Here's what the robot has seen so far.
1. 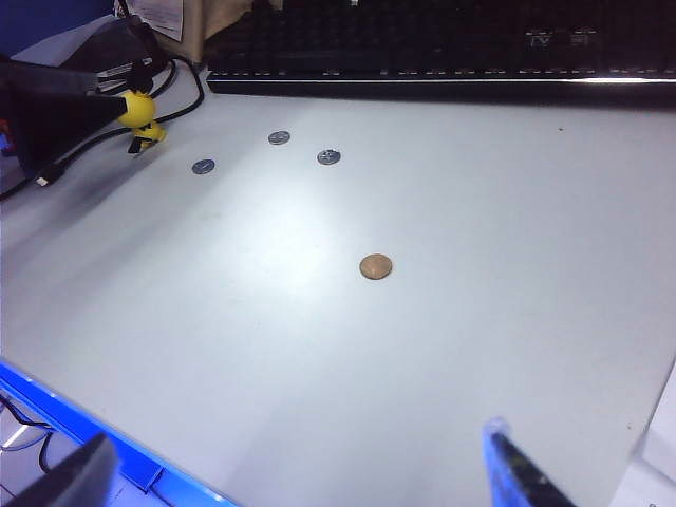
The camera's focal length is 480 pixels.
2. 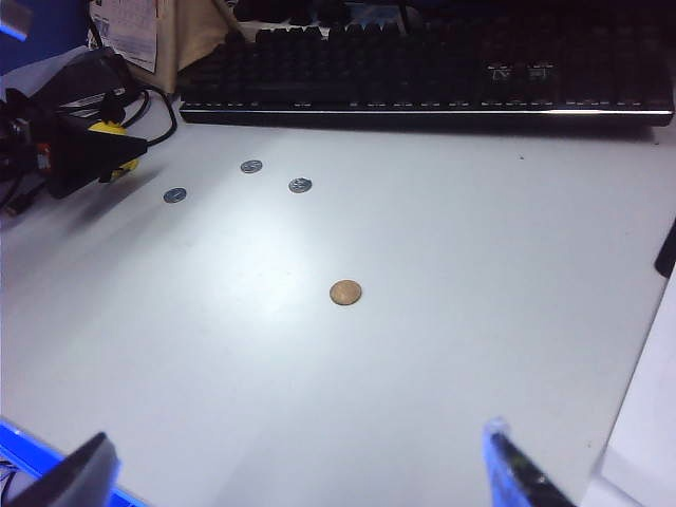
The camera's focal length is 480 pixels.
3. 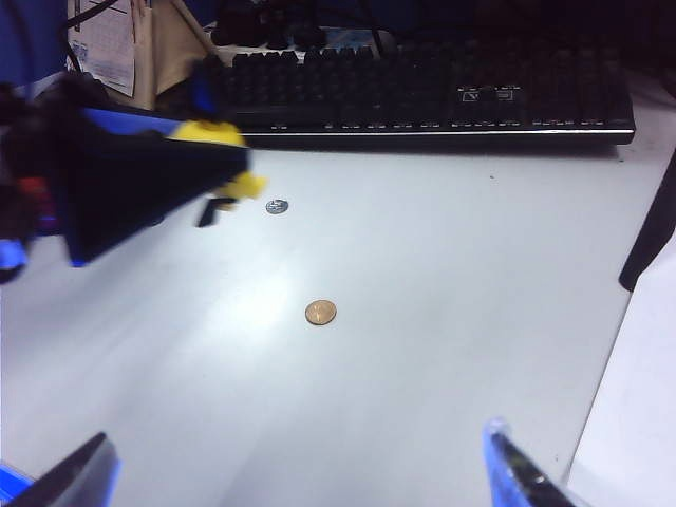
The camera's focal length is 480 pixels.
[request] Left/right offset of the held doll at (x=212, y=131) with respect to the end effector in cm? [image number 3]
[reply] left 5cm
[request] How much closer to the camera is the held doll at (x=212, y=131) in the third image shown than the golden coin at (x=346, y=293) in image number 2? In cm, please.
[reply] 8cm
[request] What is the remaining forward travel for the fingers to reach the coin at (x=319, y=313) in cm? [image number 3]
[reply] about 18cm
